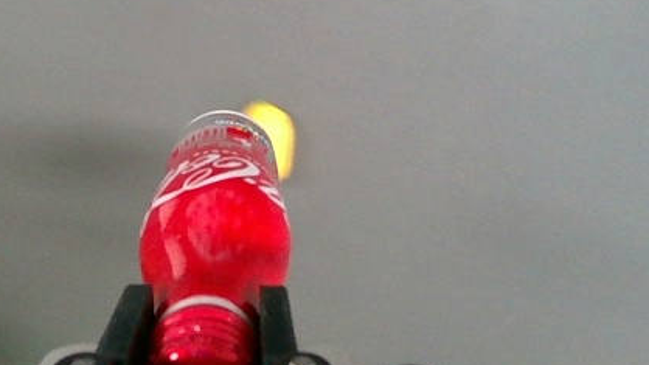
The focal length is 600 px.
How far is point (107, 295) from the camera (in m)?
0.668
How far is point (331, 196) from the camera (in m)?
0.632
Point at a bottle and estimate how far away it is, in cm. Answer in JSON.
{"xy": [216, 229], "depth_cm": 16.8}
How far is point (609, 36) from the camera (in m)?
0.587
